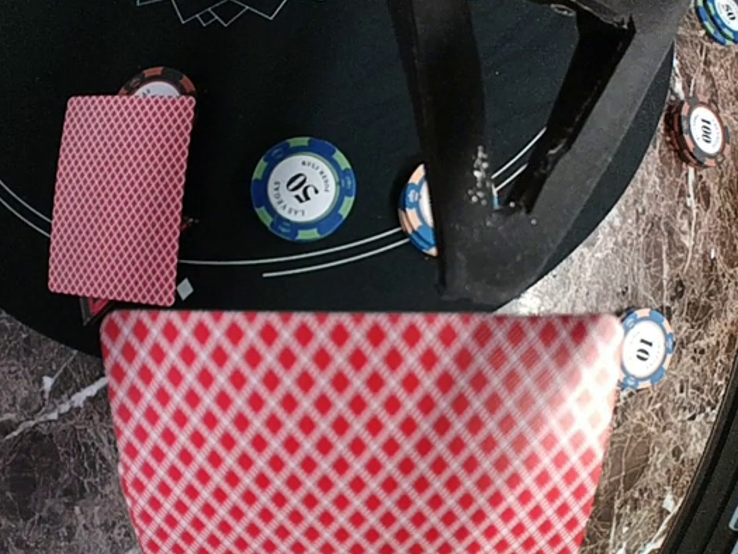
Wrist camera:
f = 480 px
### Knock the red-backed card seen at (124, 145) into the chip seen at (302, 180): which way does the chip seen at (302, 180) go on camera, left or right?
right

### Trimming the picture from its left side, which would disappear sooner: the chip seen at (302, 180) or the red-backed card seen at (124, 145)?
the red-backed card

